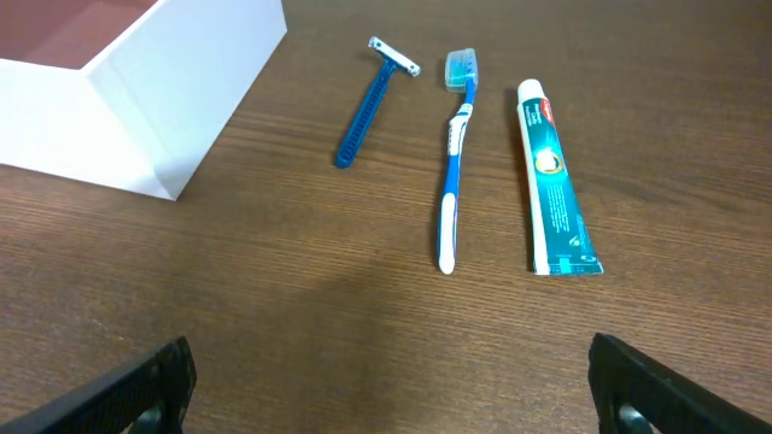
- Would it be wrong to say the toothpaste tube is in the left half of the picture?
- yes
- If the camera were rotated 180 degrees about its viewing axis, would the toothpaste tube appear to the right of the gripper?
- no
